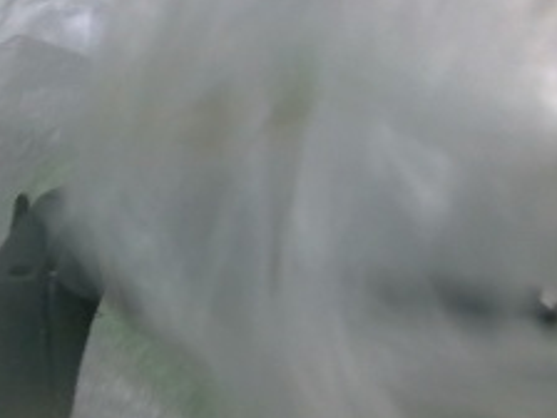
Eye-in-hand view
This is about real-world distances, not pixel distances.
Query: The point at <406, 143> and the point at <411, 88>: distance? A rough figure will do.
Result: 3 cm
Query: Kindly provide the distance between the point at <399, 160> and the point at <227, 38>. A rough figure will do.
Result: 8 cm
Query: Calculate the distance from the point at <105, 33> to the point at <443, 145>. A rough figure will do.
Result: 14 cm
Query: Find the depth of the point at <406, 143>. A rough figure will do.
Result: 22 cm
